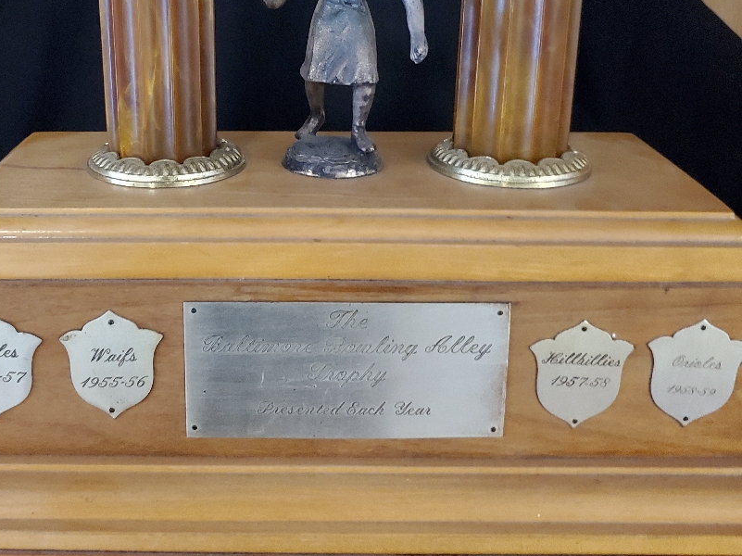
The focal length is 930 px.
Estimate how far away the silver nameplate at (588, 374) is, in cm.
35.1
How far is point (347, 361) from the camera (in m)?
0.351
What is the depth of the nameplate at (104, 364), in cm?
35.2
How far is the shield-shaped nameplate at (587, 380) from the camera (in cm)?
35.1
